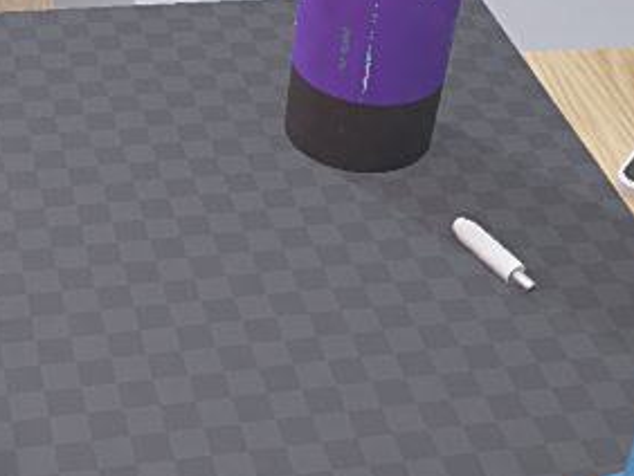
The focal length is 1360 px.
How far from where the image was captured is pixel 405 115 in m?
0.662

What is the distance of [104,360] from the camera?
0.554m

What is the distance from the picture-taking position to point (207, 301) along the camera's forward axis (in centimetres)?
59.0

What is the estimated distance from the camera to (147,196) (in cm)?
64.3

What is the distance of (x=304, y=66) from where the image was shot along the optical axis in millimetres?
660

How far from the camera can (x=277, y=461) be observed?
523 millimetres
